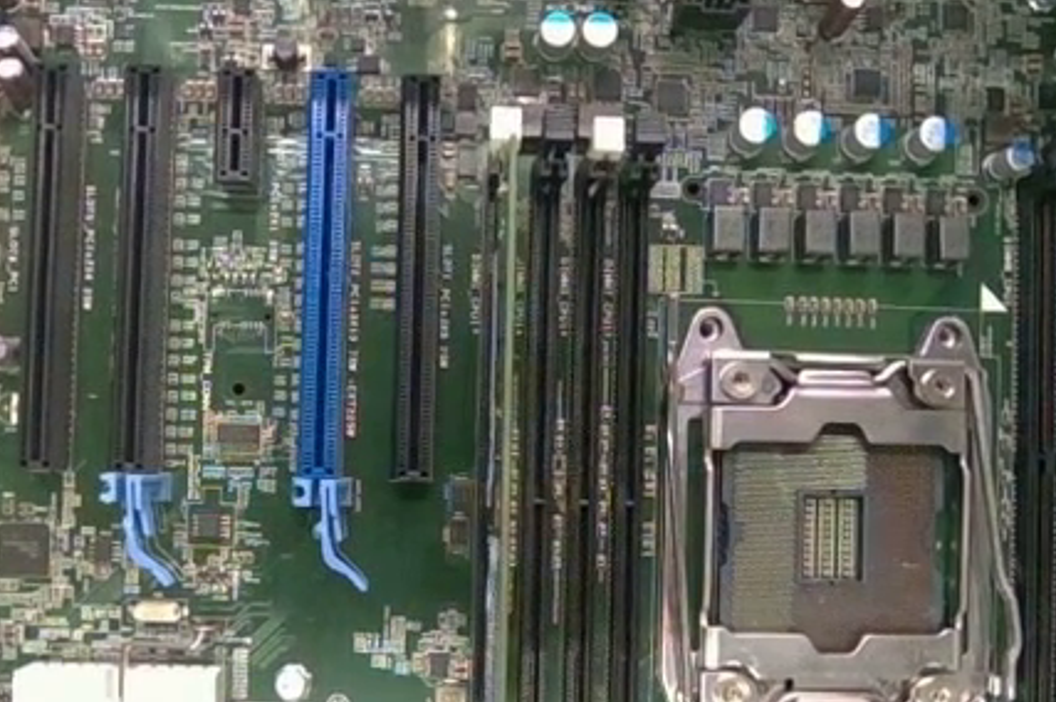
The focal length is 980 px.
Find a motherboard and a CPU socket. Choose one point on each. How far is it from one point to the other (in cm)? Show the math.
Motherboard: pixel (594, 334), depth ~ 22.1 cm
CPU socket: pixel (837, 577), depth ~ 22.0 cm
Offset in the image plane ~ 7.8 cm
Depth offset = 22.1 - 22.0 = 0.1 cm
Distance = sqrt(offset in the image plane**2 + depth offset**2) = sqrt(7.8**2 + 0.1**2) = 7.8 cm
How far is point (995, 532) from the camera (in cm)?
22.0
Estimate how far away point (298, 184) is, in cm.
22.3
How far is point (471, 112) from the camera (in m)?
0.224
